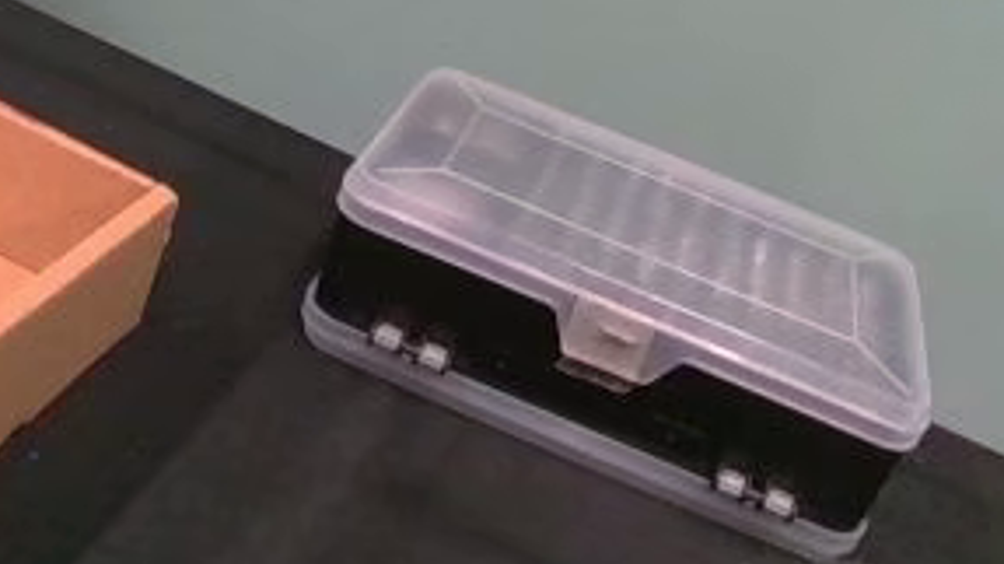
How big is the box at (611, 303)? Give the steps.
True size ≈ 15.1 cm
Edge pixels: (339, 192), (922, 431)
Size in the image = √((922 - 339)² + (431 - 192)²) = 630 px
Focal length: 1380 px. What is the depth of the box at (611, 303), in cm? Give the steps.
Depth = focal length × true size / size in the image = 1380 × 15.1 / 630 = 33.1 cm
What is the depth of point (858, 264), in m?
0.39
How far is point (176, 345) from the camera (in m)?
0.35
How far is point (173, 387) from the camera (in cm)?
33.2
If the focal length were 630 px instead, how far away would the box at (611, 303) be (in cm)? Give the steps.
Depth = focal length × true size / size in the image = 630 × 15.1 / 630 = 15.1 cm
